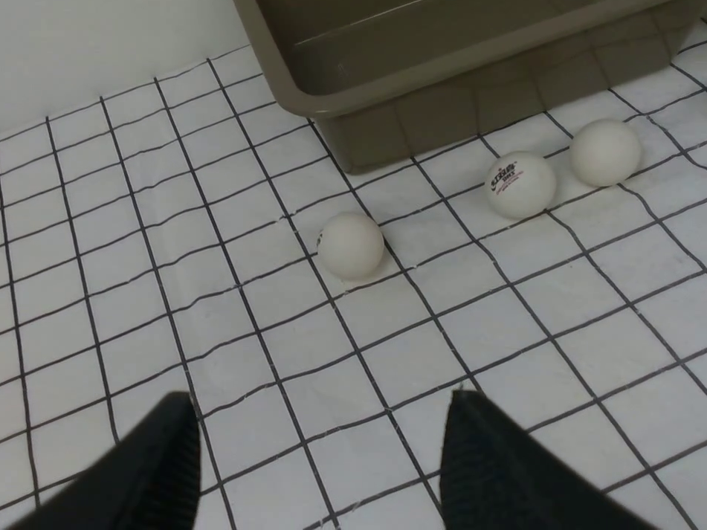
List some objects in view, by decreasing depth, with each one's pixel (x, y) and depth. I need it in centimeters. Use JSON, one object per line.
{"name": "white ping pong ball", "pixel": [606, 152], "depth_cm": 39.5}
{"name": "white ping pong ball", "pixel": [520, 185], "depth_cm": 38.8}
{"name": "white ping pong ball", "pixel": [351, 246], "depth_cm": 38.4}

